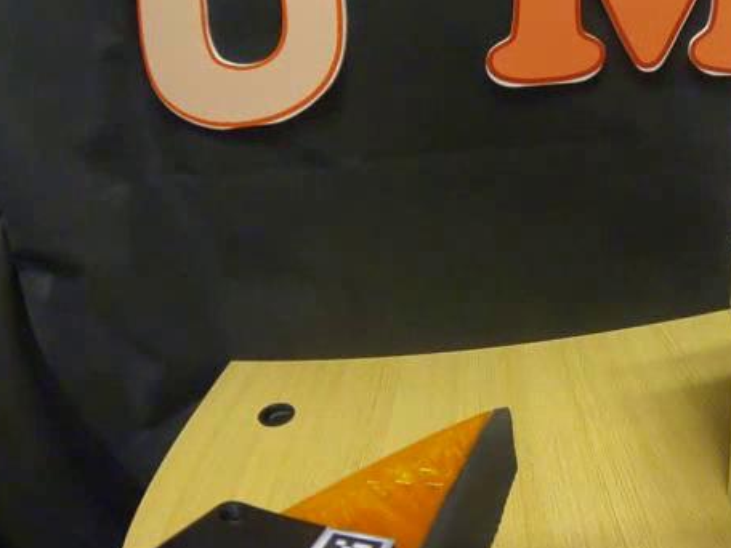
Question: Which object, the surface at column 470, row 475 or the surface at column 401, row 77, has more distance to the camera?
Answer: The surface at column 401, row 77

Question: Does the surface at column 236, row 92 lie beyond 300 millimetres of the camera? True or false?
Answer: True

Question: Estimate the distance from the camera to the desktop near column 592, row 414. Use mm.
Answer: 525 millimetres

Question: the depth at the surface at column 464, row 449 in mm?
Answer: 128 millimetres

